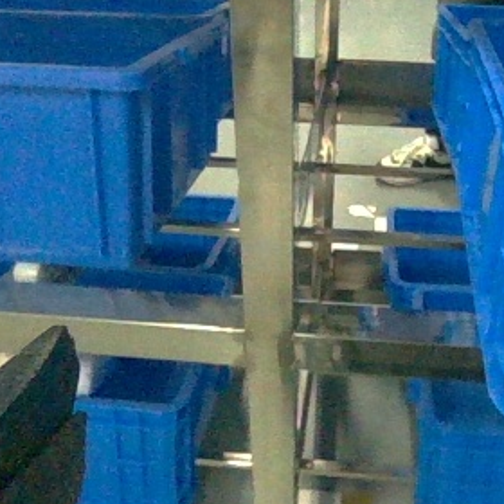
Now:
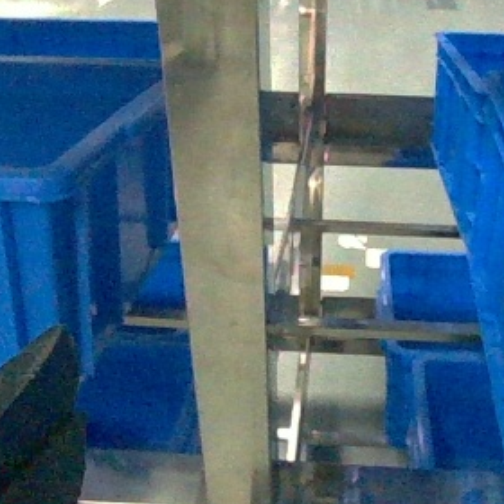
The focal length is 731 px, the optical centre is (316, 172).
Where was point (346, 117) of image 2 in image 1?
[356, 80]
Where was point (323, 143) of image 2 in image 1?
[335, 103]
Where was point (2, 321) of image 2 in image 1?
[87, 191]
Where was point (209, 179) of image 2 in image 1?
[257, 47]
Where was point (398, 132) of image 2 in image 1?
[403, 93]
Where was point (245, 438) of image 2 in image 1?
[276, 262]
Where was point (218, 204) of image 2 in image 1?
[263, 66]
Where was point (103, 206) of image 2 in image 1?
[162, 109]
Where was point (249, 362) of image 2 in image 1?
[281, 195]
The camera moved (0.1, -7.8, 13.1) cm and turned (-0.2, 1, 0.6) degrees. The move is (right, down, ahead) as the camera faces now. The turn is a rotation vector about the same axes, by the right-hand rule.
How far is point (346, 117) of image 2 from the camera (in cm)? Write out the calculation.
In image 1: (356, 80)
Lens distortion: small
Without the rotation = (356, 80) rotated by (0.2, -1, -0.6) degrees = (342, 77)
Shift in y = 77 − 117 = -40 px
Pixels from centre = 77 − 172 = -95 px
Depth = (focal length × move down − pixels from centre × move ahead) ÷ shift = (731 × (-7.8) − (-95) × 13.1) ÷ (-40) = (-5701.8 − (-1244.5)) ÷ (-40) = -4457.3 ÷ (-40) = 111.4 cm
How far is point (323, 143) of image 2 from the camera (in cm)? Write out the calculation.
In image 1: (335, 103)
Lens distortion: small
Without the rotation = (335, 103) rotated by (0.2, -1, -0.6) degrees = (322, 100)
Shift in y = 100 − 143 = -43 px
Pixels from centre = 100 − 172 = -72 px
Depth = (focal length × move down − pixels from centre × move ahead) ÷ shift = (731 × (-7.8) − (-72) × 13.1) ÷ (-43) = (-5701.8 − (-943.2)) ÷ (-43) = -4758.6 ÷ (-43) = 110.7 cm
